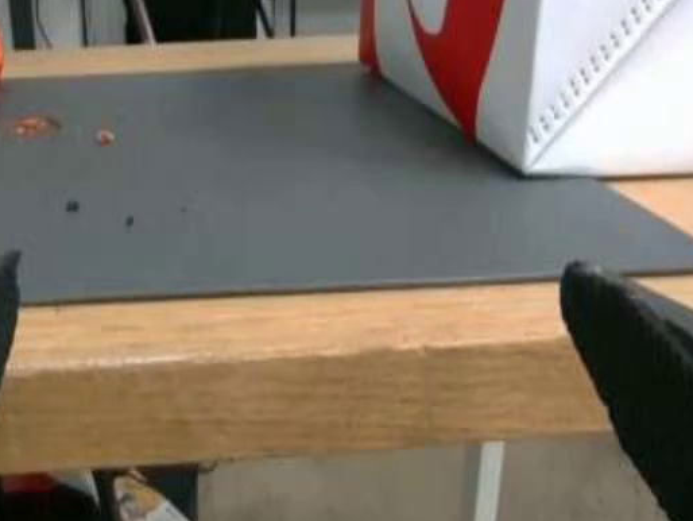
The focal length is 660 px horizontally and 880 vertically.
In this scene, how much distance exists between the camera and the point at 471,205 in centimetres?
24.6

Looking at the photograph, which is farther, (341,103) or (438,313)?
(341,103)

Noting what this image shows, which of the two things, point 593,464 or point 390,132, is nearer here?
point 390,132

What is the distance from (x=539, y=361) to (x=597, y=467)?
5.016 feet

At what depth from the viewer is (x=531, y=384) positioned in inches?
6.72

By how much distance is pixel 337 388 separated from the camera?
162 millimetres

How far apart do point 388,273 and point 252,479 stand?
1295 millimetres

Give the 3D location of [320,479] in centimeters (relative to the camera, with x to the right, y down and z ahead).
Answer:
(-6.1, 35.9, 144.8)

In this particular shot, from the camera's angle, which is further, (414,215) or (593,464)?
(593,464)

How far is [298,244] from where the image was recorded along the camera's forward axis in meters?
0.212

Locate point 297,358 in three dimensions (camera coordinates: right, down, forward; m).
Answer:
(-0.012, 0.018, 0.158)

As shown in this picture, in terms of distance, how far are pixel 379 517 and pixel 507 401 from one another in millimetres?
1264

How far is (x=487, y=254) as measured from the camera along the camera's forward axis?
0.686ft

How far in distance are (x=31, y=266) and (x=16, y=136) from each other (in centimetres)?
17.3

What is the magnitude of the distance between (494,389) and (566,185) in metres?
0.119

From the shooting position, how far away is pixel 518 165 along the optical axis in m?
0.277

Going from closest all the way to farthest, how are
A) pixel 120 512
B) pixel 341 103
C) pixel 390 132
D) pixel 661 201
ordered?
pixel 661 201 < pixel 390 132 < pixel 341 103 < pixel 120 512

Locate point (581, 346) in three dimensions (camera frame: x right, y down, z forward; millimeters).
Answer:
(41, 11, 125)

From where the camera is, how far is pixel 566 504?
147.0 centimetres

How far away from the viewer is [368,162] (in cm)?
29.5

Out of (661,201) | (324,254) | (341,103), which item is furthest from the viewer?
(341,103)

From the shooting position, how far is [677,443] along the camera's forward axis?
101mm

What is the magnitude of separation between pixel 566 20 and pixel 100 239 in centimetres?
18.2
